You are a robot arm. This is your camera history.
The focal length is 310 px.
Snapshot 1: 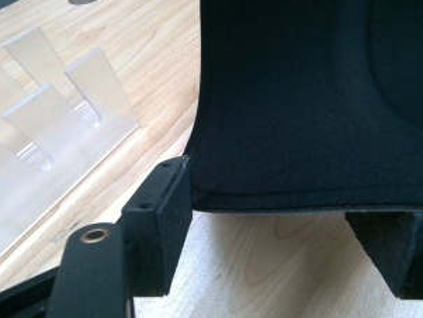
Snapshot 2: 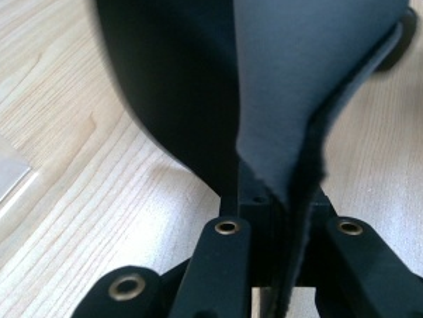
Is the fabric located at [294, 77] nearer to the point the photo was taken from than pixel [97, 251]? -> Yes.
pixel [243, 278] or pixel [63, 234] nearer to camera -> pixel [243, 278]
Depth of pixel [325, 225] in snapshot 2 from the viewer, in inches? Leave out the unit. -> 3
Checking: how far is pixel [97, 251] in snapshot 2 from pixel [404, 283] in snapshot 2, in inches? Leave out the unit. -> 8
